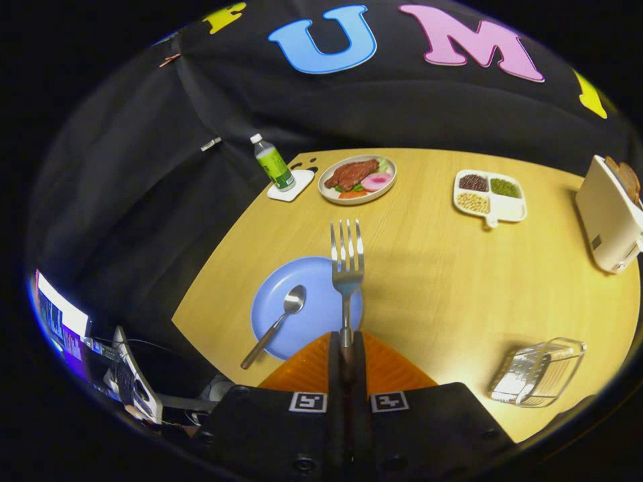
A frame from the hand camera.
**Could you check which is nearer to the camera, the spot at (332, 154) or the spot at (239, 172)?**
spot at (332, 154)

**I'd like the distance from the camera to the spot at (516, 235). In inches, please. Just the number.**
10.8

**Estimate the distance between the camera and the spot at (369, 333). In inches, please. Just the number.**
11.6

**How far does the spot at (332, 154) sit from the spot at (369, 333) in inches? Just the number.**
26.9

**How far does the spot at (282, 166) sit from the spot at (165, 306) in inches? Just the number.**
33.0

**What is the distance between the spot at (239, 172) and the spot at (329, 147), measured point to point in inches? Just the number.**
19.4

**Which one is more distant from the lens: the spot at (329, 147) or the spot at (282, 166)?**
spot at (329, 147)

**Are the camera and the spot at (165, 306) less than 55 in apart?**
Yes.

